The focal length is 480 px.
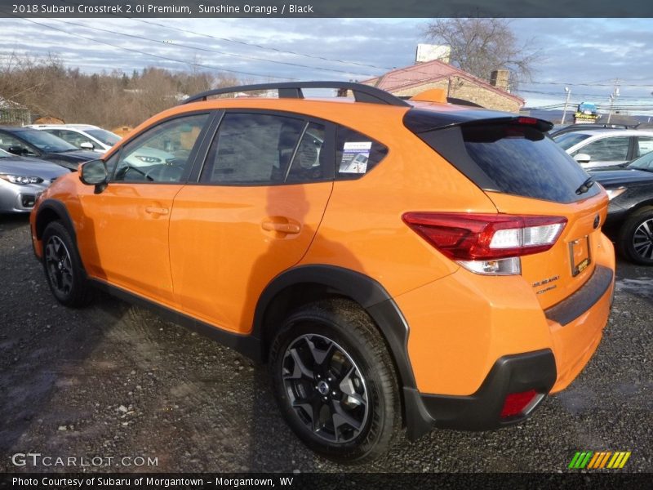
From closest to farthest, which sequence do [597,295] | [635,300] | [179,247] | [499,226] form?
[499,226] < [597,295] < [179,247] < [635,300]

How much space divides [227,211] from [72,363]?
1625mm

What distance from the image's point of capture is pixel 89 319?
382cm

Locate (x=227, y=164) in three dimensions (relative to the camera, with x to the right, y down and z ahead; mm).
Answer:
(-574, -465, 2760)

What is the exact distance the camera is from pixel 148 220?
3.00m

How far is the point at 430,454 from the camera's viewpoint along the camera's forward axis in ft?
7.95

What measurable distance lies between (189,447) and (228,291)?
82 cm

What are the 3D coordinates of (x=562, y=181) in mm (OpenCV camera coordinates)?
(1144, -306, 2311)

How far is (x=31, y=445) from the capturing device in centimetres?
240

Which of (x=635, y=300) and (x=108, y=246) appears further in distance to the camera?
(x=635, y=300)

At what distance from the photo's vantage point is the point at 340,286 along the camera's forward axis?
2111 millimetres

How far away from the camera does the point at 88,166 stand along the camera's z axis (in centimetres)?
347

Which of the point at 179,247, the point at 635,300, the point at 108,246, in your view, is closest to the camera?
the point at 179,247

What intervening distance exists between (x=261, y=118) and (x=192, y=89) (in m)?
44.0

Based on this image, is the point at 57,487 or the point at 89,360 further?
the point at 89,360

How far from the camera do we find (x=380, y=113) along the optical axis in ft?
7.63

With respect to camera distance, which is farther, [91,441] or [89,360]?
[89,360]

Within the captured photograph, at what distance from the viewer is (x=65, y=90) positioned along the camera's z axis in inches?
1676

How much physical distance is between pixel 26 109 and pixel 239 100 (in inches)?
1168

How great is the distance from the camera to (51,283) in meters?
4.14

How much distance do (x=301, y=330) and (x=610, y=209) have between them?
4.53m

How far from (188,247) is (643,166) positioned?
20.2 ft

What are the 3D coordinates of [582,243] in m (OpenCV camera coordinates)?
(1.25, -0.01, 2.34)
